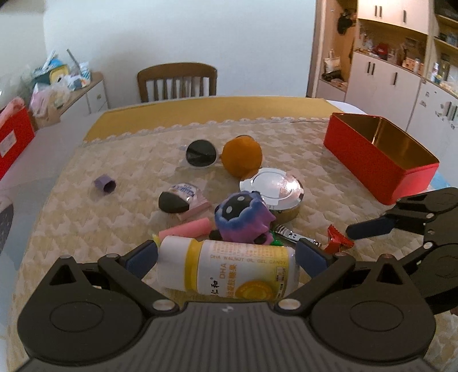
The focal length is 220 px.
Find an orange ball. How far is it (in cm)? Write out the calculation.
Location: (242, 156)
Endpoints: (224, 166), (261, 148)
Size in the image = sqrt((261 - 224)^2 + (166 - 148)^2) = 41 px
Physical size ≈ 5.3 cm
Depth = focal length * physical size / size in the image = 220 * 5.3 / 41 = 28.4 cm
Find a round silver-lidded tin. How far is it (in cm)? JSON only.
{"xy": [272, 189], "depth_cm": 23.5}
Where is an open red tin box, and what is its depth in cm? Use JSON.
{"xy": [380, 160], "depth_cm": 24.2}
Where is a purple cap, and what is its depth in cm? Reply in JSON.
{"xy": [104, 184], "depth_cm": 25.0}
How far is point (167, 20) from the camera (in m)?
0.824
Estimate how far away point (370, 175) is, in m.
0.266
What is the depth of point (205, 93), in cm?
104.3
